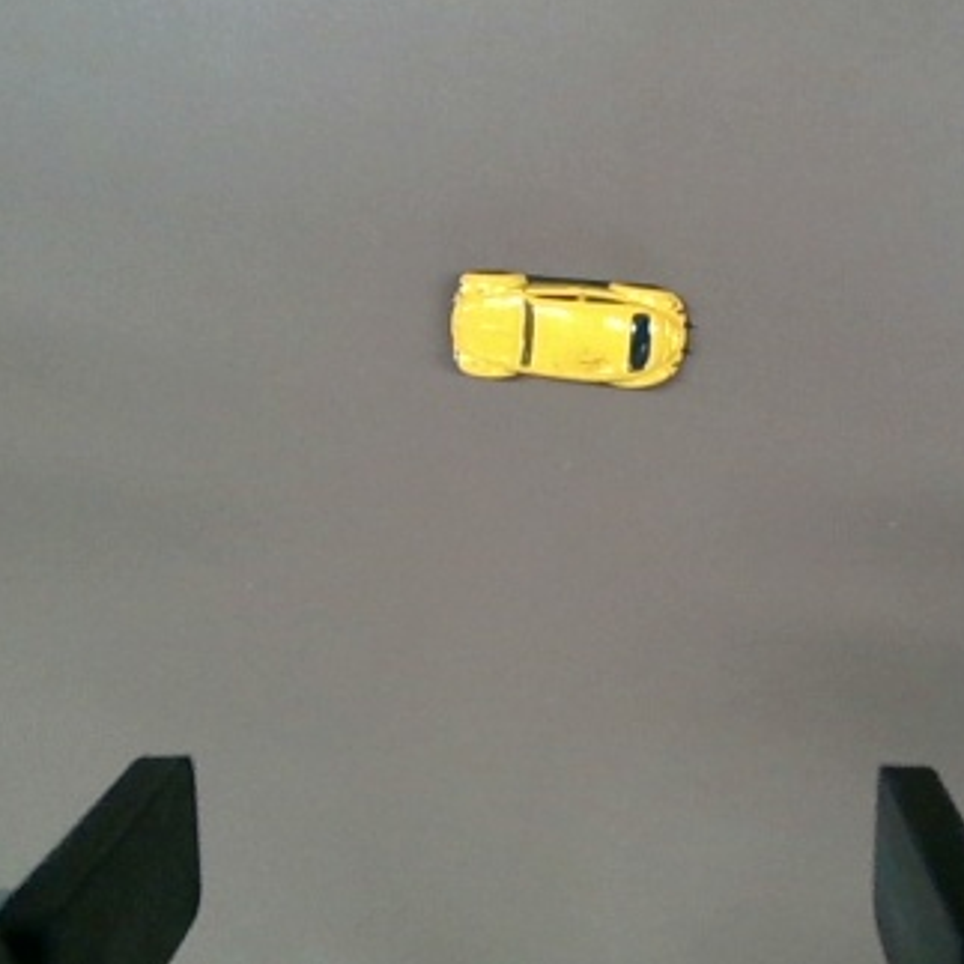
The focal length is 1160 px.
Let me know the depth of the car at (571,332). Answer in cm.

50 cm

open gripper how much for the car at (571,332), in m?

0.04 m

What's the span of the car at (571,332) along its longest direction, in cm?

11 cm

